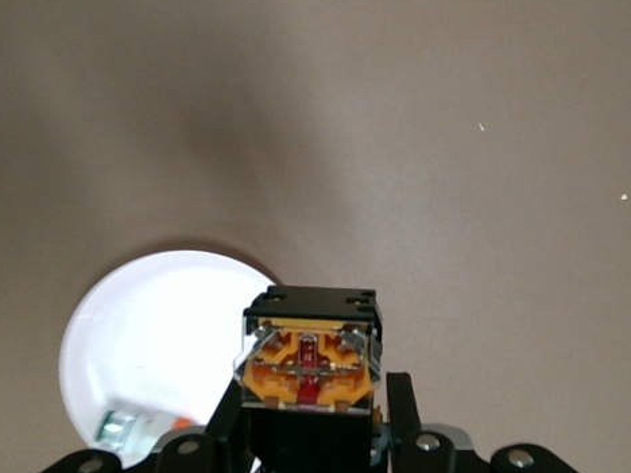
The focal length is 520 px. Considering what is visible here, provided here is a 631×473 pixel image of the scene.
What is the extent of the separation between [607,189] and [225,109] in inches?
11.89

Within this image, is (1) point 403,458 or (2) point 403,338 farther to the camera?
(2) point 403,338

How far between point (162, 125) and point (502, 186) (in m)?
0.261

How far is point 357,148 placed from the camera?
1.281 feet

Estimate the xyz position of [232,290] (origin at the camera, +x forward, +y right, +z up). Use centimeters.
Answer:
(40.1, -6.2, -4.0)

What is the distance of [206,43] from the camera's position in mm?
380

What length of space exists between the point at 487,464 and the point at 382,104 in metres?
0.310

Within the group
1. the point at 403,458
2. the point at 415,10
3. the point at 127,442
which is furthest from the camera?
the point at 127,442

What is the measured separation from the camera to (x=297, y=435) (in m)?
0.132

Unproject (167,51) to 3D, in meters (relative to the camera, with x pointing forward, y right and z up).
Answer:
(0.381, -0.107, 0.135)

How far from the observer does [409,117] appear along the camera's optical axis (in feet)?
1.268

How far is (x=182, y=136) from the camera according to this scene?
39.0 cm

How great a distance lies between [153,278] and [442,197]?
22.7 centimetres

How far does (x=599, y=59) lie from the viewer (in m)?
0.378

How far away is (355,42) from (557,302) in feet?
0.850

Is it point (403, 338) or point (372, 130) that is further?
point (403, 338)

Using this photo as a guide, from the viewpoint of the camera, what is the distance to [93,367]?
1.351ft

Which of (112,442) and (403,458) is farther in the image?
(112,442)

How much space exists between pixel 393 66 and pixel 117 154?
0.701 feet

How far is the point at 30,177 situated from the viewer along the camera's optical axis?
1.298 ft

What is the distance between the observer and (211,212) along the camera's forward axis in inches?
15.69

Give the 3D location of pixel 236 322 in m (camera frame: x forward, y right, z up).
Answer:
(0.406, -0.059, -0.065)

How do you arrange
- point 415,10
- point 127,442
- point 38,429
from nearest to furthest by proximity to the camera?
point 415,10, point 127,442, point 38,429
